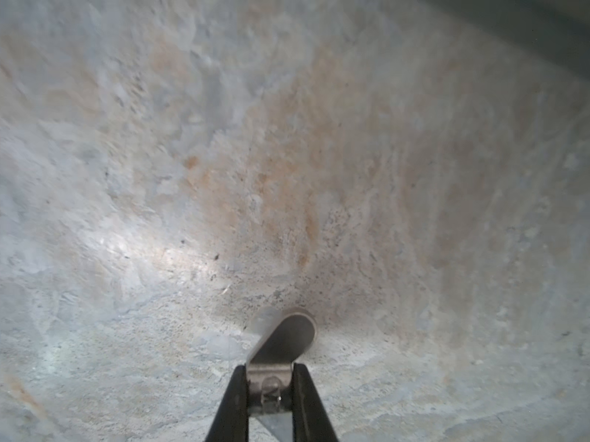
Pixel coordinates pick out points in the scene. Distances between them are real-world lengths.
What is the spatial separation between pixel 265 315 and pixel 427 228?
7.4 centimetres

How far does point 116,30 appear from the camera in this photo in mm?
75

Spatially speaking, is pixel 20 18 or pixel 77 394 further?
pixel 77 394

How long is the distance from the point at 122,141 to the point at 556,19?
0.457ft

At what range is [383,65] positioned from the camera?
84mm

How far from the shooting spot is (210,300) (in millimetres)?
103

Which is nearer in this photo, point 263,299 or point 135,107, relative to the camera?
point 135,107

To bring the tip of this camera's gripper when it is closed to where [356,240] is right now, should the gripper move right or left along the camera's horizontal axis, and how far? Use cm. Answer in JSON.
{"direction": "right", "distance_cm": 3.4}

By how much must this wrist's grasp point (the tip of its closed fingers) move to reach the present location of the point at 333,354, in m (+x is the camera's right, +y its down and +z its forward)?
(0.028, 0.003, 0.025)

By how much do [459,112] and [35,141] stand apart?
0.146 metres

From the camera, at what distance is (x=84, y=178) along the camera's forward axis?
8.5 cm

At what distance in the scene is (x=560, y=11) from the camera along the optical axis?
0.084 metres

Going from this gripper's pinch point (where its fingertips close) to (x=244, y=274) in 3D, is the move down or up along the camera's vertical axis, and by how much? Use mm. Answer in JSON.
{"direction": "up", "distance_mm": 35}

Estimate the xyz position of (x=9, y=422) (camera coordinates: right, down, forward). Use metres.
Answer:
(-0.157, 0.103, 0.115)

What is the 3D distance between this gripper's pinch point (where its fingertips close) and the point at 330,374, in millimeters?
42

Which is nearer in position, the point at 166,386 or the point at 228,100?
the point at 228,100

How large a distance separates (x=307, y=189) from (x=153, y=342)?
0.315 ft

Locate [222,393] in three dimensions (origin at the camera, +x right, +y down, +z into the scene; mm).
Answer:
(-37, 81, 117)

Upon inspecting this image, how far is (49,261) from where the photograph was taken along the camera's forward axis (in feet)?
0.305

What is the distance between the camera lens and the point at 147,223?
0.302ft

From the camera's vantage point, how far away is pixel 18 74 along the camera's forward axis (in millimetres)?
75

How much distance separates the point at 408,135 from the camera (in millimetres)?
91

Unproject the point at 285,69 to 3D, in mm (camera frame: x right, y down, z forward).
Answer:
(-4, -45, 82)

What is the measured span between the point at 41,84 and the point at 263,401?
0.119 m

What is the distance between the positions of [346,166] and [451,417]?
0.137 m
